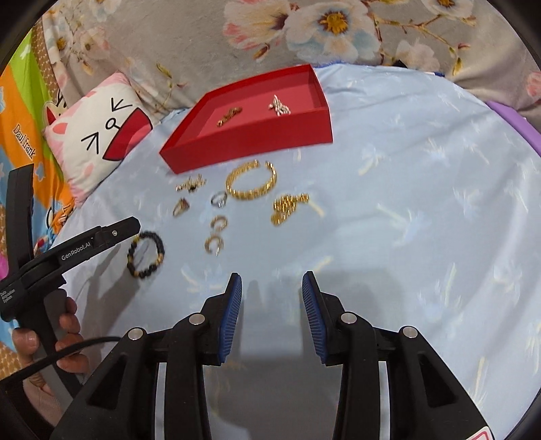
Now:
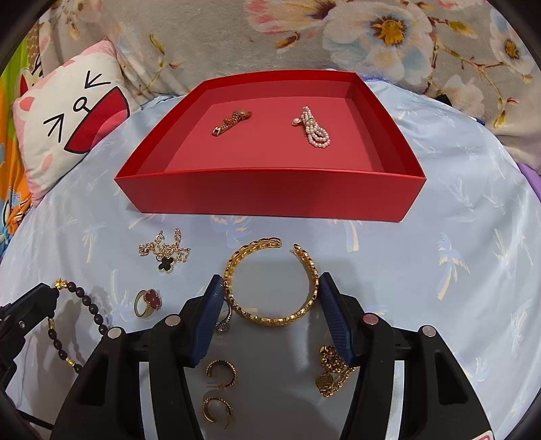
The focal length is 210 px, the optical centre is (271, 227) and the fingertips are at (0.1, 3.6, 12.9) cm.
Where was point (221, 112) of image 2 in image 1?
[221, 112]
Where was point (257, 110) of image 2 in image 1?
[245, 106]
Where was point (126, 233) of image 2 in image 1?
[167, 186]
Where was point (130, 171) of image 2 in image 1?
[169, 145]
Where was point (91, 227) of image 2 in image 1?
[139, 193]
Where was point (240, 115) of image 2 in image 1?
[234, 111]
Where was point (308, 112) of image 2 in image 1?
[275, 98]
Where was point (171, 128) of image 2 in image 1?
[189, 125]
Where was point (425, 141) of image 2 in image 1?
[370, 97]
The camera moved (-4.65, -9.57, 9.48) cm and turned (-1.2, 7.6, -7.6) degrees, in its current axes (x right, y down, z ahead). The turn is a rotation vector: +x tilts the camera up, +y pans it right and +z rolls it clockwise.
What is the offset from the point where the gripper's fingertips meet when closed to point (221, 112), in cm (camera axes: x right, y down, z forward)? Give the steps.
In image 1: (221, 112)
Lens distortion: too large to triangulate
Depth by eye ≈ 27.7 cm
Right of the camera ≈ -7.6 cm
Down from the camera ≈ -17.5 cm
From the fingertips = (right, down, depth) - fingertips = (-7.6, -17.5, 27.7) - (0.1, 3.6, 12.9) = (-7.7, -21.1, 14.8) cm
Between the fingers? no
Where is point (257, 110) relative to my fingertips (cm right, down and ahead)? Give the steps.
In image 1: (245, 106)
Lens distortion: significant, but it mostly cancels in the depth
Without the rotation = (245, 106) rotated by (1.2, -7.6, 7.6) degrees = (233, 93)
Parallax in x = 233 - 257 = -24 px
Pixels from centre = 233 - 271 = -38 px
Depth = (focal length · move right - pixels from centre · move ahead) / parallax = (210 · (-4.65) - (-38) · 9.48) / (-24) = (-976.5 - (-360.24)) / (-24) = -616.26 / (-24) = 25.7 cm
Right of the camera ≈ -2.0 cm
Down from the camera ≈ -16.2 cm
From the fingertips = (right, down, depth) - fingertips = (-2.0, -16.2, 25.7) - (0.1, 3.6, 12.9) = (-2.1, -19.8, 12.8) cm
Between the fingers? no
